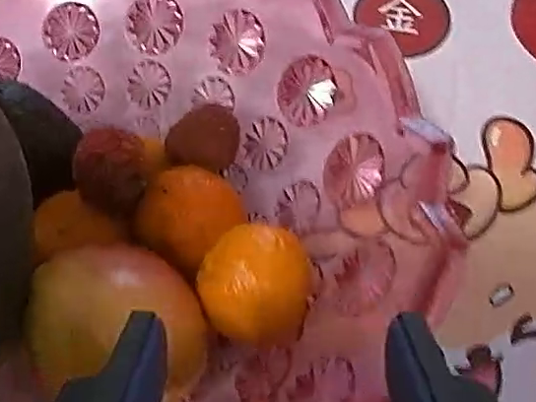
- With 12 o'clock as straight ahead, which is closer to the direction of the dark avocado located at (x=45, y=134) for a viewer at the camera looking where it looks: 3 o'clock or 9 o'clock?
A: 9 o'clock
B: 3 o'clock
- A
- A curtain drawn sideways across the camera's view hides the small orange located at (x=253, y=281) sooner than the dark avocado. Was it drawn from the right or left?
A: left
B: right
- B
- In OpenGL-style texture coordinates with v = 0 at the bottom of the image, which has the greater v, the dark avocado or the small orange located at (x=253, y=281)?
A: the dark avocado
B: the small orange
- A
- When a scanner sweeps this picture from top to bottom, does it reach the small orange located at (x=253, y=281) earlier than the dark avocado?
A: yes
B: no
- B
